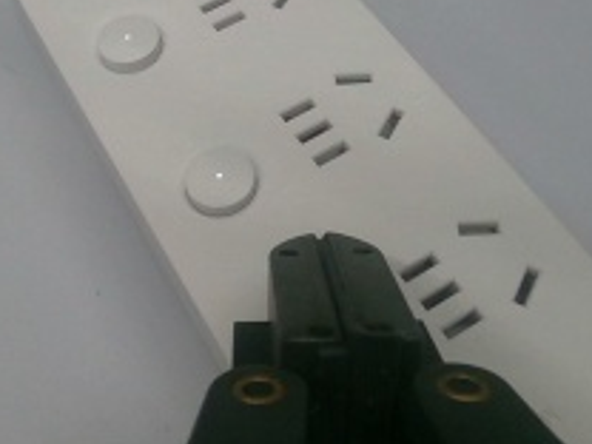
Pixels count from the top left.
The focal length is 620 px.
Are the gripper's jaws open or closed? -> The gripper is closed, with its two jaws pressed together or very nearly so.
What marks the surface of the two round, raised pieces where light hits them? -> Each one has a small bright spot of reflected light on its smooth surface.
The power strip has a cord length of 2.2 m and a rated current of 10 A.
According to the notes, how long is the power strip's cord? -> The power strip's cord is 2.2 m long.
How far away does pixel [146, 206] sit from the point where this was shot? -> 12.4 cm
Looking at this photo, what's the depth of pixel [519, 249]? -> 12.1 cm
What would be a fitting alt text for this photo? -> A dark robot gripper hovers over a white power strip with round buttons and slotted sockets.
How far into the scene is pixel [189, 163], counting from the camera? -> 12.8 cm
